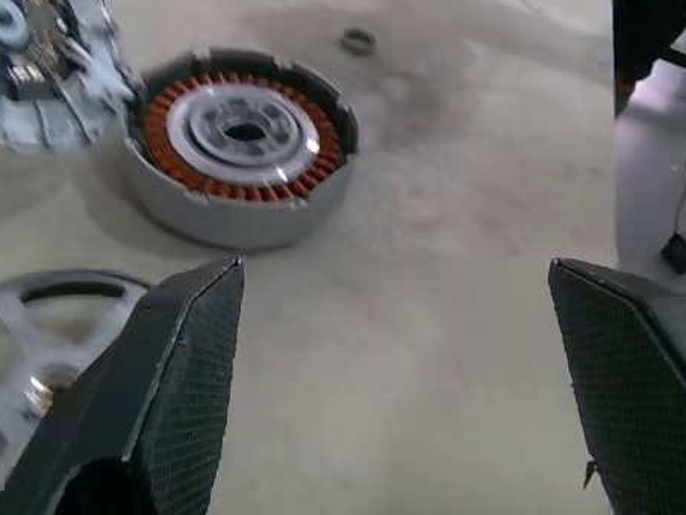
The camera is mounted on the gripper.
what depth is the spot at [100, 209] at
About 21.9 cm.
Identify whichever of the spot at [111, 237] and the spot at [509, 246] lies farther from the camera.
The spot at [509, 246].
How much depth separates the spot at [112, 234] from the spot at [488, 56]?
About 14.8 cm.
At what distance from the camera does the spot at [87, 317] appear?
About 18.8 cm.
